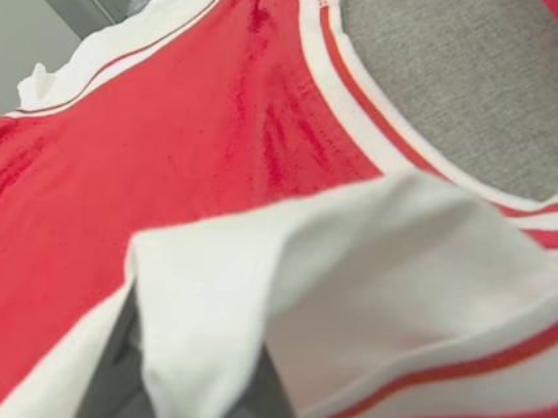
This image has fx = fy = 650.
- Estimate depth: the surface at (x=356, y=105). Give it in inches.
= 8.0
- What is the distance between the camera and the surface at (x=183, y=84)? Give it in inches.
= 9.9
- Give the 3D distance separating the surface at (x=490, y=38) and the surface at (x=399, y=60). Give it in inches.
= 1.1
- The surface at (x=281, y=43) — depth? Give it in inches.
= 9.2
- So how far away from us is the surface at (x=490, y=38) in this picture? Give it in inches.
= 8.1
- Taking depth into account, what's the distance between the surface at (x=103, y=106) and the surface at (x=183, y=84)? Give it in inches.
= 1.6
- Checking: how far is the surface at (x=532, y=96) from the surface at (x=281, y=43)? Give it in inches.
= 3.4
